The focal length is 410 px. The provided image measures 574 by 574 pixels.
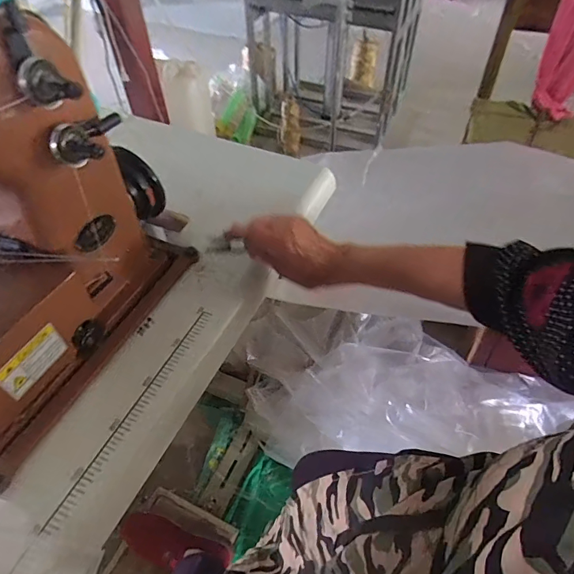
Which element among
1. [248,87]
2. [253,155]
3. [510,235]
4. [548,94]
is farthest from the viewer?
[248,87]

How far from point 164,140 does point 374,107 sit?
5.744 ft

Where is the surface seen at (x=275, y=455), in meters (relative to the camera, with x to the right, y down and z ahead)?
(-0.025, 0.379, 0.891)

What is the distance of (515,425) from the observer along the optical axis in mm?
771

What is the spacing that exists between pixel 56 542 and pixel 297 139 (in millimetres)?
1955

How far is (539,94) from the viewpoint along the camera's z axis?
4.095 ft

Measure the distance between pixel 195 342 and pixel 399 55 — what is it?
1.849 metres

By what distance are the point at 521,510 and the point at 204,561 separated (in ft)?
2.402

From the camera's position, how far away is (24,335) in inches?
14.36

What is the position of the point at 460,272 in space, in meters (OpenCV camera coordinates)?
(0.193, -0.014, 0.456)

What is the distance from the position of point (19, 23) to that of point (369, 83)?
2.359m

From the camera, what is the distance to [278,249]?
471 millimetres

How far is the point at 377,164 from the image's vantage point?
1.060m

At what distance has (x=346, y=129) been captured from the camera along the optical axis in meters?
2.085

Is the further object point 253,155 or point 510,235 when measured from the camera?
point 510,235

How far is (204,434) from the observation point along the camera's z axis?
1094 mm

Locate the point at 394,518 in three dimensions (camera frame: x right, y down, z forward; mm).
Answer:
(127, 274, 455)

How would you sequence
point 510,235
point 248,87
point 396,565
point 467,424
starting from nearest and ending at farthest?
point 396,565
point 467,424
point 510,235
point 248,87

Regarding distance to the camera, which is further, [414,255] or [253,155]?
[253,155]

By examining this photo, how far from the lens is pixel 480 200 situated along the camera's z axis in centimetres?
94.5

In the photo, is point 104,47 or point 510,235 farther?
point 104,47

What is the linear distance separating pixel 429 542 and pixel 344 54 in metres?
2.359

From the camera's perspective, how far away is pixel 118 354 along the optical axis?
0.438 meters
